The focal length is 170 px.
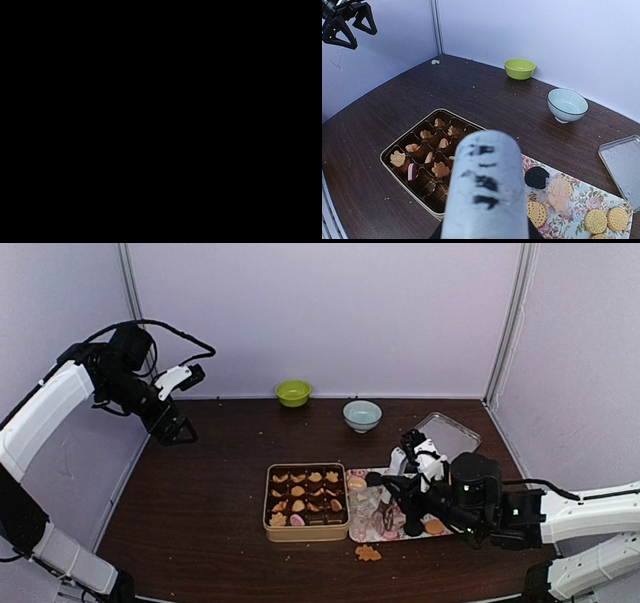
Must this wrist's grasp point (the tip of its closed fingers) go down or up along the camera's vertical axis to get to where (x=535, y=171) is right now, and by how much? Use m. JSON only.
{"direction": "down", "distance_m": 0.044}

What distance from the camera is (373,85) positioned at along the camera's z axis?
0.628 metres

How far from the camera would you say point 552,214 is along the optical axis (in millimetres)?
235

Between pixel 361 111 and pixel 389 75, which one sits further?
pixel 389 75

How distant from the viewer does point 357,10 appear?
0.830 feet

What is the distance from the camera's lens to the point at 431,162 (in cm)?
28.3

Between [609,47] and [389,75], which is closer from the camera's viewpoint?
[609,47]

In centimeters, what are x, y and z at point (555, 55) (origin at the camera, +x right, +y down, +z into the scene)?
(24.7, -21.4, 51.9)

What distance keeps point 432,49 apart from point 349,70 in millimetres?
443

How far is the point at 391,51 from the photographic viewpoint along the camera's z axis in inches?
25.21

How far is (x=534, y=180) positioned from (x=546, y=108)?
241mm

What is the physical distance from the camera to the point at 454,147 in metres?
0.313

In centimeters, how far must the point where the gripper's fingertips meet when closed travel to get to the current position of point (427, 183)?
20.5

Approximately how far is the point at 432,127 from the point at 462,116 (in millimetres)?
107

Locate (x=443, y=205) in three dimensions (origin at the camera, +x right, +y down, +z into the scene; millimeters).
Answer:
(-61, 134, 230)

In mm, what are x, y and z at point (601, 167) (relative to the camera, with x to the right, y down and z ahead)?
(262, 111, 301)

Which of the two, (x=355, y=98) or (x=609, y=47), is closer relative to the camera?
(x=609, y=47)

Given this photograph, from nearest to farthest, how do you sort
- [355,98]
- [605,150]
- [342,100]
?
1. [605,150]
2. [342,100]
3. [355,98]

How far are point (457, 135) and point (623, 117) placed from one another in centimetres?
51.4

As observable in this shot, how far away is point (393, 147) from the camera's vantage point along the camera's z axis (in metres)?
0.300

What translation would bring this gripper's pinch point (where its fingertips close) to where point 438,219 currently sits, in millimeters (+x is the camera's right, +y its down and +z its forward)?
(-77, 116, 150)

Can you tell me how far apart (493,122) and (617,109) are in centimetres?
44.7

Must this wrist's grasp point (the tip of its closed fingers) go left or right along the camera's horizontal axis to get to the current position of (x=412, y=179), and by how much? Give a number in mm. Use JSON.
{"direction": "left", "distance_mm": 120}

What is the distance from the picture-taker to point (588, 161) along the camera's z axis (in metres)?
0.317

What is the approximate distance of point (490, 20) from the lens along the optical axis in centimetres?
59.1

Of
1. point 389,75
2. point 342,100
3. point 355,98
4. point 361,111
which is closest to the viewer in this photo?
point 361,111

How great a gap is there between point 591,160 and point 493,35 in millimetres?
559
